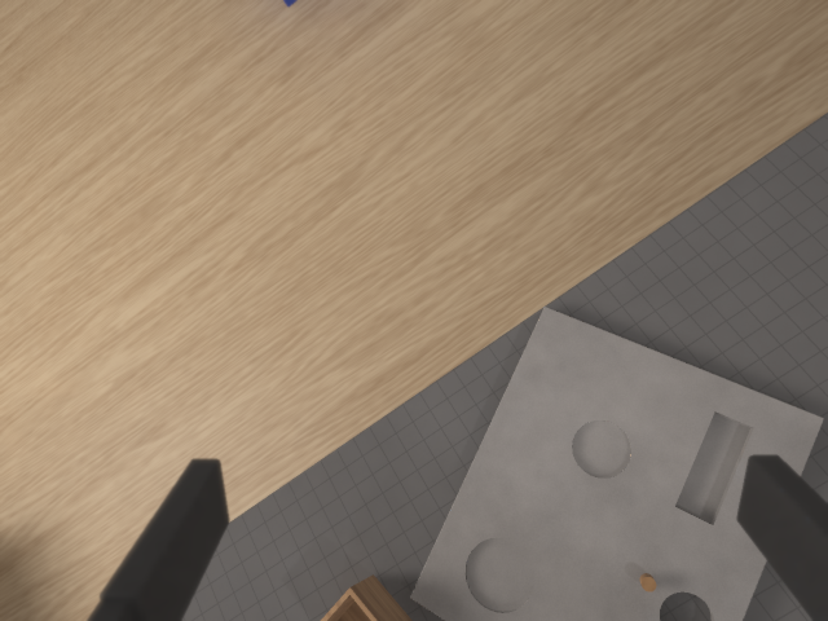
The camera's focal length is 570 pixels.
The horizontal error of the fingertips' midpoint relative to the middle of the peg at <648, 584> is 3.1 inches.
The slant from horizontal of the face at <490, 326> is 0 deg.
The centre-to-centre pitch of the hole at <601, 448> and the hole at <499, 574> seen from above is 3.9 inches.
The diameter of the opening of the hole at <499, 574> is 1.7 inches.
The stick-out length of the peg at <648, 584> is 0.4 inches.
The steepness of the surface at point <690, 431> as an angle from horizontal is 0 deg.
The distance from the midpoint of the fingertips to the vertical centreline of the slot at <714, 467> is 3.6 inches.
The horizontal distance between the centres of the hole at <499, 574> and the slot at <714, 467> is 5.6 inches.
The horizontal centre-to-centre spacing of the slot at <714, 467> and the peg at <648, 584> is 3.0 inches.
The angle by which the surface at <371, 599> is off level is 90 deg.
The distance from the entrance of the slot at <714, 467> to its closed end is 0.3 inches.
